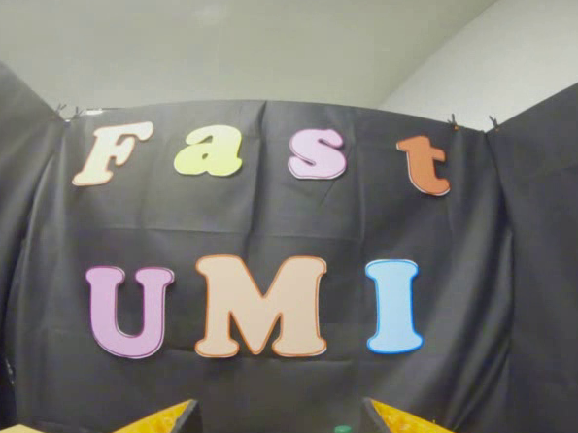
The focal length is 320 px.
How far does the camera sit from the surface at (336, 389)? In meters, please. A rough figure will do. 0.73
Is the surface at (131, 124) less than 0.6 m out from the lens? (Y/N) N
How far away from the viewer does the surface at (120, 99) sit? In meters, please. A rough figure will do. 2.03
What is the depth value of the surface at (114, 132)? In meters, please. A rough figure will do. 1.14
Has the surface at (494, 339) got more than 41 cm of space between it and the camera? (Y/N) Y
